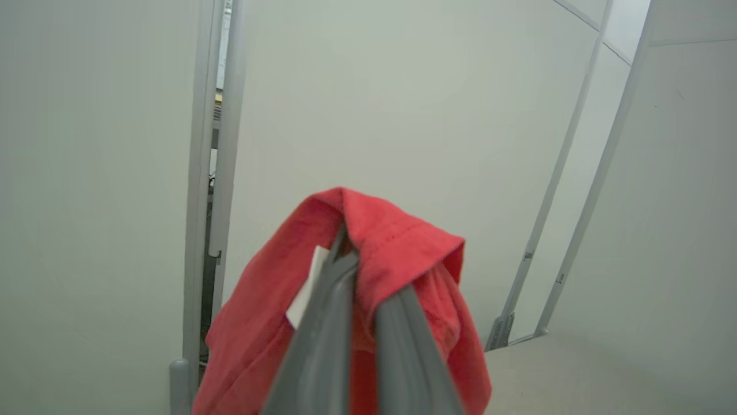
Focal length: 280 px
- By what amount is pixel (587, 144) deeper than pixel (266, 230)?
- ~30.6 cm.
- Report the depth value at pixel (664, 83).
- ~72.0 cm.
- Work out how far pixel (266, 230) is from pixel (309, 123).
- ~24.0 cm.
